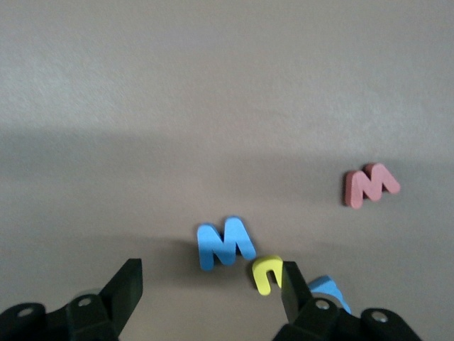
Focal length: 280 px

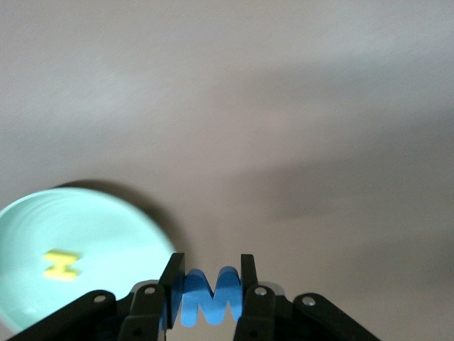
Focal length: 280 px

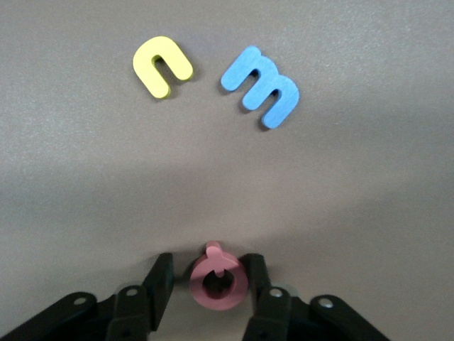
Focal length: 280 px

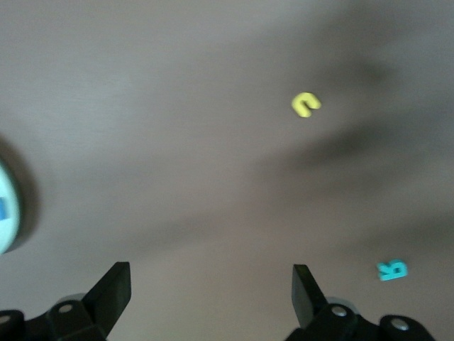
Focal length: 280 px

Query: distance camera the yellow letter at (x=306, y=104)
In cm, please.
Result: That's 31.8 centimetres.
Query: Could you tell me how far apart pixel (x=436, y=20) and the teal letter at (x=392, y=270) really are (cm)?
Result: It's about 30.8 centimetres.
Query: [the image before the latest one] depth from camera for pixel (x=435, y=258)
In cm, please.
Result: 15.8 centimetres from the camera.
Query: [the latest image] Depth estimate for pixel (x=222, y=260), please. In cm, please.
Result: Depth: 38.5 centimetres.
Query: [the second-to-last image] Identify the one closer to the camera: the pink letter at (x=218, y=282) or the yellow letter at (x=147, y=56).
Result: It looks like the yellow letter is nearer.
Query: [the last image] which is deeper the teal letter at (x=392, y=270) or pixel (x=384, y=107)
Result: The teal letter at (x=392, y=270) is the farther one.
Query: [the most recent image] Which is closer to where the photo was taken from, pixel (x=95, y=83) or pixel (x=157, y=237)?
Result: Pixel (x=95, y=83), by the look of it.
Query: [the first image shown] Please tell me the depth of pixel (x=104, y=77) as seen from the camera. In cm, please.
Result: It's about 17.3 centimetres away.
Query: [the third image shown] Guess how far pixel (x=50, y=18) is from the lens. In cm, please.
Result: Roughly 12.9 centimetres from the viewpoint.
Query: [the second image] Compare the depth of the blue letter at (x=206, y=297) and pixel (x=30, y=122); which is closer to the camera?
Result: Should be the blue letter at (x=206, y=297).
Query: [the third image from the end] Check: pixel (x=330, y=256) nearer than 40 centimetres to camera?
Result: yes
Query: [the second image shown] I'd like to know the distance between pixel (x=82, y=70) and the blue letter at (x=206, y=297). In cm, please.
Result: I get 22.1 centimetres.
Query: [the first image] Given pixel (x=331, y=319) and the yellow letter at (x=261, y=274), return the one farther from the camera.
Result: The yellow letter at (x=261, y=274) lies farther out.
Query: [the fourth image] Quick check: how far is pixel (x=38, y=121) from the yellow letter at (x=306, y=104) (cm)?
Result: Looks like 32.3 centimetres.
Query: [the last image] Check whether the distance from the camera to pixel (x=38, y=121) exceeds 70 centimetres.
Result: no
